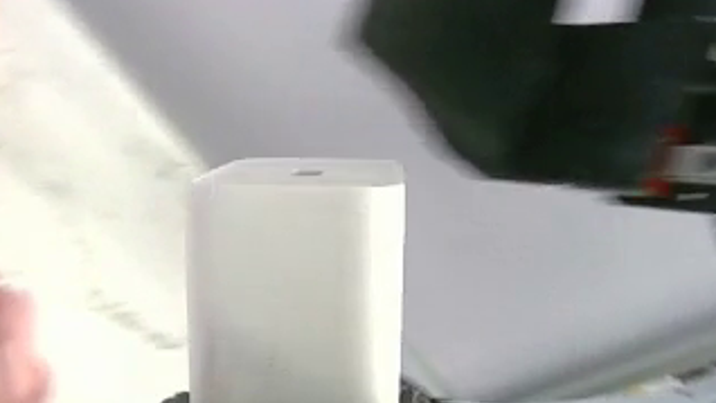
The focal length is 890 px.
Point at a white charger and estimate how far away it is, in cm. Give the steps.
Location: (296, 242)
Opposite edges: (190, 378), (399, 378)
Size in the image = 399 - 190 = 209 px
Real size ~ 3.0 cm
Depth = focal length * real size / size in the image = 890 * 3.0 / 209 = 12.8 cm
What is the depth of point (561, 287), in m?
0.844
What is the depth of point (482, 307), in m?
0.875
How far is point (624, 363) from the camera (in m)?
0.866
